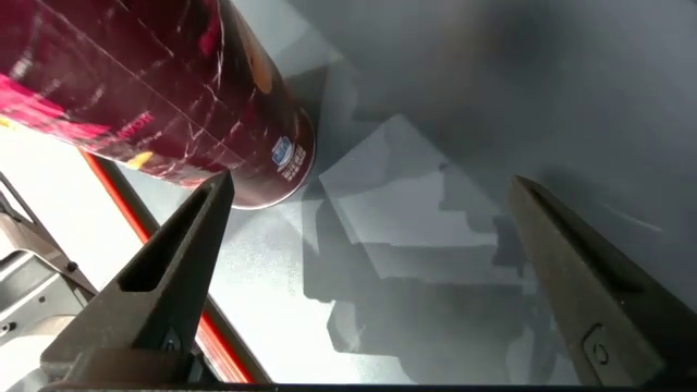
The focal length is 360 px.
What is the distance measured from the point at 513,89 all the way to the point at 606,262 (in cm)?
14.1

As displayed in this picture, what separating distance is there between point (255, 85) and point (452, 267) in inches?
5.23

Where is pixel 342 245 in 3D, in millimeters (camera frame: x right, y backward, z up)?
(-1, -196, -28)

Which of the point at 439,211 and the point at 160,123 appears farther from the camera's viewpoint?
the point at 439,211

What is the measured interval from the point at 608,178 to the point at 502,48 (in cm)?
9.1

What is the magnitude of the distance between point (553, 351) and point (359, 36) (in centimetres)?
19.9

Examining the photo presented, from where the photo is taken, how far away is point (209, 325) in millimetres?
188

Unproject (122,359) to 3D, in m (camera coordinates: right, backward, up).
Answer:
(-0.038, -0.061, -0.029)

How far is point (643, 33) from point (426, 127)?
0.419ft

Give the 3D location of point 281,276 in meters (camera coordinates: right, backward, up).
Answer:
(-0.035, -0.195, -0.045)

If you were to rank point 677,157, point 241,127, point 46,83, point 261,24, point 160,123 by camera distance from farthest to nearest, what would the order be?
point 261,24
point 677,157
point 241,127
point 160,123
point 46,83

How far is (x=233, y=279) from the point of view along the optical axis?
0.196 meters

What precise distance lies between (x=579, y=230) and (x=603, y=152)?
12.4 centimetres

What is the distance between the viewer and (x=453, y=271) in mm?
186

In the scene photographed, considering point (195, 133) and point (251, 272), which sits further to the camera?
point (251, 272)

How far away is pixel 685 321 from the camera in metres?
0.069

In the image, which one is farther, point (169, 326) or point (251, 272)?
point (251, 272)

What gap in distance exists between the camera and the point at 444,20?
211 mm

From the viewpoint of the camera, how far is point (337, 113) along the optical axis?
0.683 feet

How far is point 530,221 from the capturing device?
0.109m

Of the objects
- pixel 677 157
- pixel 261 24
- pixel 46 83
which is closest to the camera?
pixel 46 83

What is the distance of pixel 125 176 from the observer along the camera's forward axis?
0.213m

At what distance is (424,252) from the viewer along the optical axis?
0.190m
